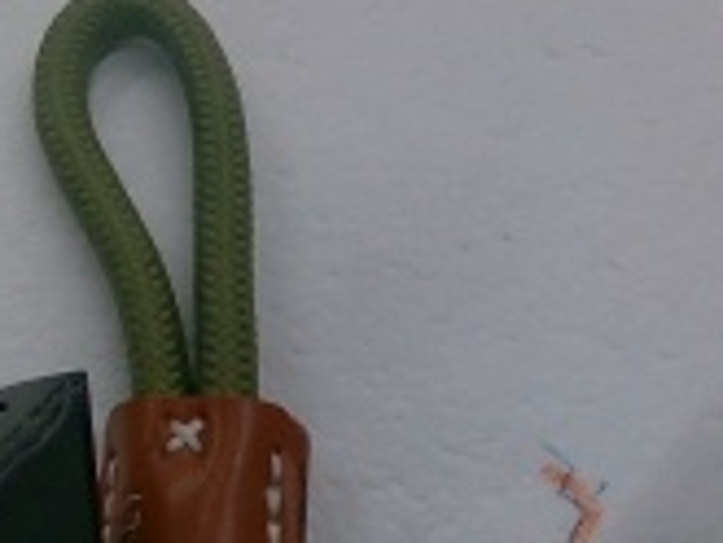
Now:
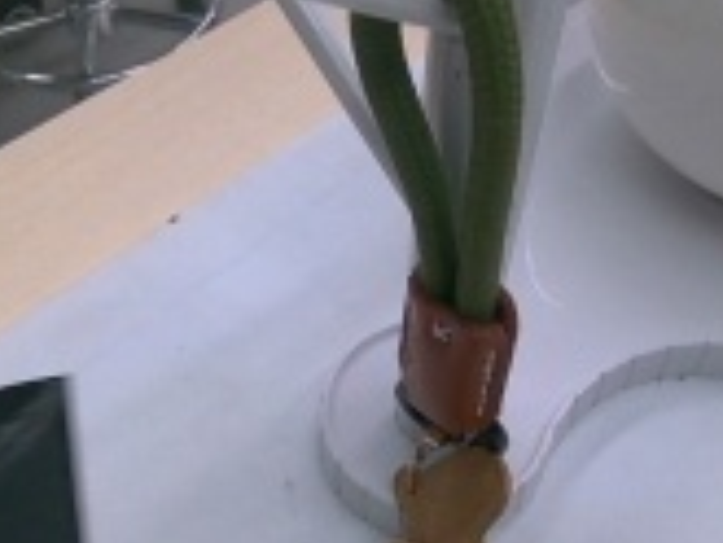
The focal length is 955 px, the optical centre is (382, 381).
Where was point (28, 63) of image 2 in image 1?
out of view
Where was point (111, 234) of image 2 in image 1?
out of view
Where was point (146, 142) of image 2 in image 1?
out of view
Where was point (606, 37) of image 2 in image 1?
out of view
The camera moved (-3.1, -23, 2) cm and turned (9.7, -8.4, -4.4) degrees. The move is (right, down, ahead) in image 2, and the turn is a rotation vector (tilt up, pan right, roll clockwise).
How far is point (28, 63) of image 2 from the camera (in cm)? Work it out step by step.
Same point in image 1: out of view, so can't triangulate
Depth by eye: about 119.6 cm
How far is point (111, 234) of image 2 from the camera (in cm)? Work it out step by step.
Same point in image 1: out of view, so can't triangulate
Depth by eye: about 31.0 cm
